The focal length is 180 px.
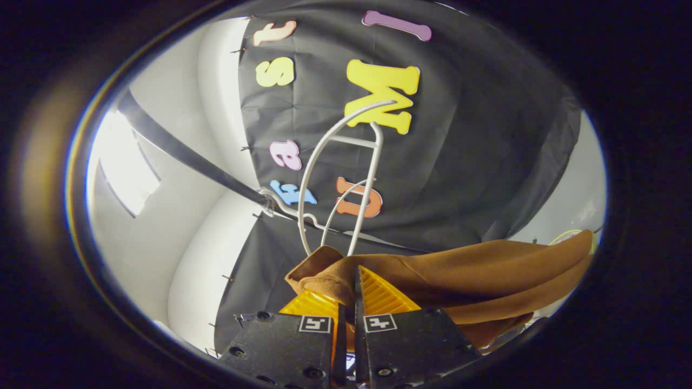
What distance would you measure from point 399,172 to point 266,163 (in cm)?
81.1

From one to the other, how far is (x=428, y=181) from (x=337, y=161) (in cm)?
45.6

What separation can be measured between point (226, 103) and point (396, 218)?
4.777 ft

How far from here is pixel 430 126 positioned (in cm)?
59.5

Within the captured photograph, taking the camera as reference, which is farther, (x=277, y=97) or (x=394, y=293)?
(x=277, y=97)

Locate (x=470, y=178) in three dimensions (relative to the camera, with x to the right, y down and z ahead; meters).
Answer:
(0.597, -0.112, 0.685)

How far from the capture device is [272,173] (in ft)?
3.472

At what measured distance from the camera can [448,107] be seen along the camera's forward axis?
509 mm

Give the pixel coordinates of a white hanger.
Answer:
[346, 178]

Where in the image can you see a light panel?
[124, 167]

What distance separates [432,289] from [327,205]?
958mm

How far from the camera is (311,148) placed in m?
0.829

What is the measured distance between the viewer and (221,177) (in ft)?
0.623

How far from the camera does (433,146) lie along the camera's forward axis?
649mm

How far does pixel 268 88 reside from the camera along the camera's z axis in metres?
0.660

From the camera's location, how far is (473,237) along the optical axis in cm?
90.8

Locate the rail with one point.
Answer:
(184, 154)

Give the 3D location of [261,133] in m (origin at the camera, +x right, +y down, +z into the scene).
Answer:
(-0.508, -0.433, 0.868)

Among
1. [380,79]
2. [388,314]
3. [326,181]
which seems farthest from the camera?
[326,181]

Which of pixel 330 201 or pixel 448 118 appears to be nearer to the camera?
pixel 448 118
